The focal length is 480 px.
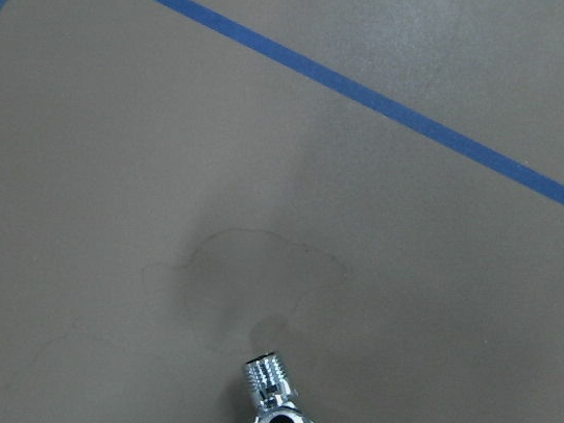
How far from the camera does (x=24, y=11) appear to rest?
0.273m

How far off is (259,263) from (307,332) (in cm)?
4.5

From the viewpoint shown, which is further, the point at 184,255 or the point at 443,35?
the point at 443,35

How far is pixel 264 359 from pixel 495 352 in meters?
0.127

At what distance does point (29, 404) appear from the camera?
0.799ft

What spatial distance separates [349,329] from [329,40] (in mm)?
162

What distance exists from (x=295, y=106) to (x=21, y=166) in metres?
0.156

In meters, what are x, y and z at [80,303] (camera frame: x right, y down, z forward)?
(-0.107, 0.049, 0.252)

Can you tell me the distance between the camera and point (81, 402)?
245 mm

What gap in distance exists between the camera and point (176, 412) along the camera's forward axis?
0.807 ft

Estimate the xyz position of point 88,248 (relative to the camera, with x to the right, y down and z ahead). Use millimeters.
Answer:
(-105, 20, 256)

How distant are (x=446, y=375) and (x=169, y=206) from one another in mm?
172

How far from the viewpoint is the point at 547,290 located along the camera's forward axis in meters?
0.262

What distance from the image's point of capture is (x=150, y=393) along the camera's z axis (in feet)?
0.810

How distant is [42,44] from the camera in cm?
27.1

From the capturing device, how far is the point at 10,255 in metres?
0.254

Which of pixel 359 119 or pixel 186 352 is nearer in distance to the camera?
pixel 186 352

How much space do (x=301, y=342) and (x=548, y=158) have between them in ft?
0.555

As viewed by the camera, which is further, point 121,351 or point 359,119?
point 359,119

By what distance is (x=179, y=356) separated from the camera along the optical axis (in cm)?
25.0

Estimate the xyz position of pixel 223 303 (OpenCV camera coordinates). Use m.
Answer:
(-0.031, 0.049, 0.255)
